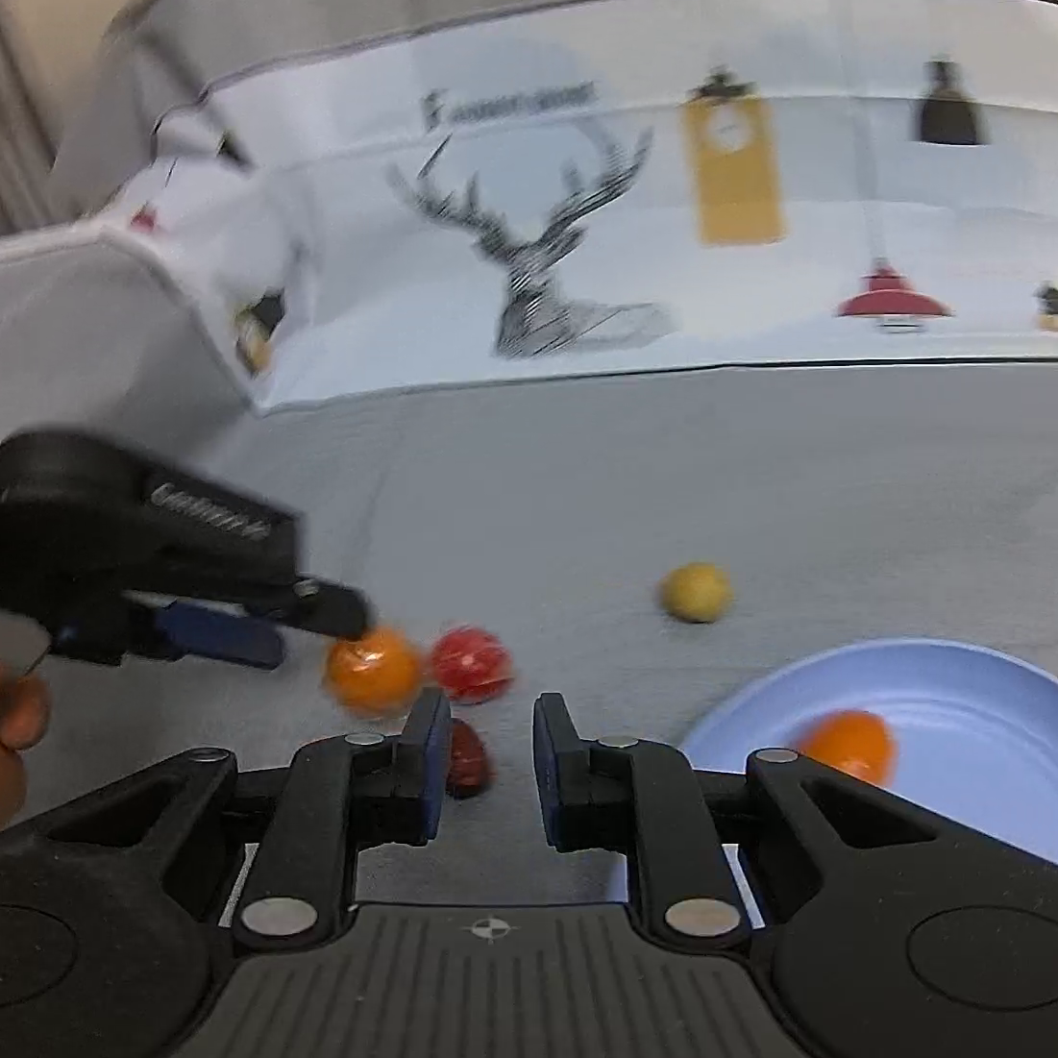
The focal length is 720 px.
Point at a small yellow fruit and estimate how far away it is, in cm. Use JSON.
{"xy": [695, 593], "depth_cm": 29.6}
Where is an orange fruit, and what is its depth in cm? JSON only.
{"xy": [373, 672], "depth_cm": 28.5}
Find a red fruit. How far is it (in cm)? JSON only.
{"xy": [469, 662], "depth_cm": 28.7}
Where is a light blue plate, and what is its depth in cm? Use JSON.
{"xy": [1029, 742], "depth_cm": 20.4}
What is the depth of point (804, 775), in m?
0.084
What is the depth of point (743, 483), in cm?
34.9
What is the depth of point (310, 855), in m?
0.068
